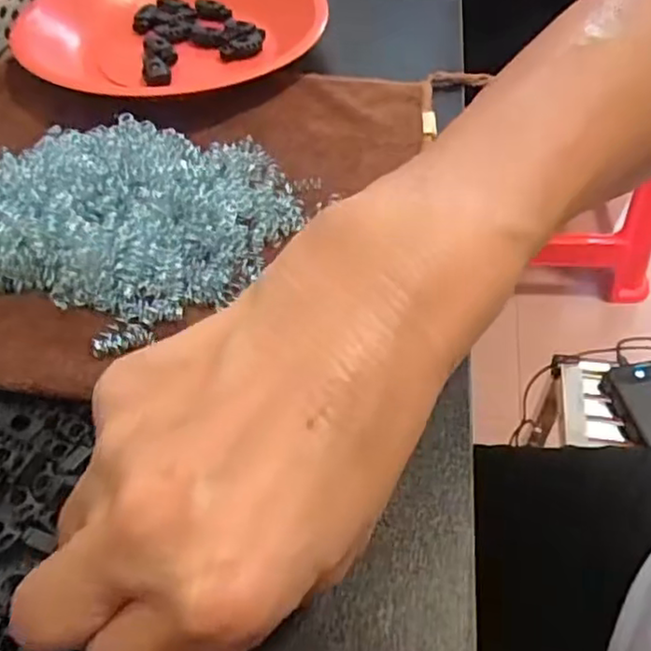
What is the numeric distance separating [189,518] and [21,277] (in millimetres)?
178

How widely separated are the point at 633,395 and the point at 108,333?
64.8 centimetres

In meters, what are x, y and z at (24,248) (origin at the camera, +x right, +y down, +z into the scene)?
(-0.126, -0.032, 0.275)

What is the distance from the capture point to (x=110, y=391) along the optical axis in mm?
174

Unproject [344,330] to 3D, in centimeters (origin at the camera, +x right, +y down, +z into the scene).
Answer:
(0.5, 0.1, 16.3)

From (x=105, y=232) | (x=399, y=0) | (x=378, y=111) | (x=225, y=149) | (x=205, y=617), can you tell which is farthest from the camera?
(x=399, y=0)

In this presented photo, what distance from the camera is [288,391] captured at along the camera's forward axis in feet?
0.519

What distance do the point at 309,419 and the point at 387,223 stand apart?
57 mm

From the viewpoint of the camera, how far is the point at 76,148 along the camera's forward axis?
31.3cm

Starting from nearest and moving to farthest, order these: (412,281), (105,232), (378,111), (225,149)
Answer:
(412,281), (105,232), (225,149), (378,111)

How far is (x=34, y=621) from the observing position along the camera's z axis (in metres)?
0.165

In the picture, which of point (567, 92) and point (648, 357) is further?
point (648, 357)

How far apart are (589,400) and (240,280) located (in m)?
0.591

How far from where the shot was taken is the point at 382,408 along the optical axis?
0.163 m

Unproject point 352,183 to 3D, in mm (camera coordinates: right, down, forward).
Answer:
(15, -77, 351)

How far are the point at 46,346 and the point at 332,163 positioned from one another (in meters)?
0.178

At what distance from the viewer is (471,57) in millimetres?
824

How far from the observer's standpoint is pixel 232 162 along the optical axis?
0.341 m

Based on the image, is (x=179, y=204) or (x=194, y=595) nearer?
(x=194, y=595)

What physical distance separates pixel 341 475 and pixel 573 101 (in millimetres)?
133

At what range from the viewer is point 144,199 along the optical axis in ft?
0.996

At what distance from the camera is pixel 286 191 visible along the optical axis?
0.336m

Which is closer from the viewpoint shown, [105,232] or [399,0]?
[105,232]
